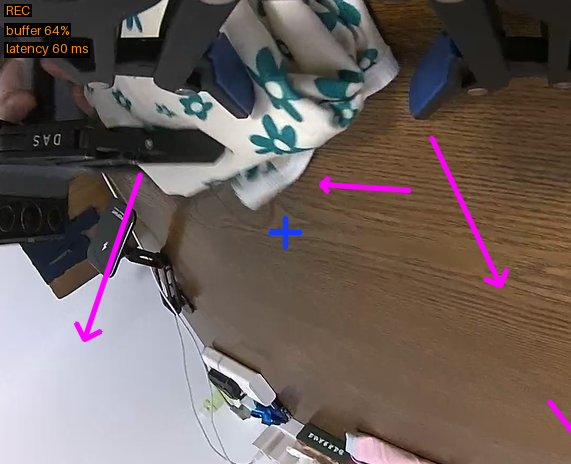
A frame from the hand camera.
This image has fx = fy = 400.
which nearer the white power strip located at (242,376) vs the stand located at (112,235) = the stand
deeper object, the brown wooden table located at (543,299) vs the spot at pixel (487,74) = the brown wooden table located at (543,299)
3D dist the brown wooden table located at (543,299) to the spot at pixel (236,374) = 53.2 cm
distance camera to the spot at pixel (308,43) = 13.3 cm
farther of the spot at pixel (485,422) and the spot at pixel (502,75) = the spot at pixel (485,422)
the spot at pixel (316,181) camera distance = 24.0 cm
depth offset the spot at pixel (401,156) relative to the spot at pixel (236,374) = -43.3 cm
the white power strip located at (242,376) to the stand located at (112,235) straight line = 30.7 cm
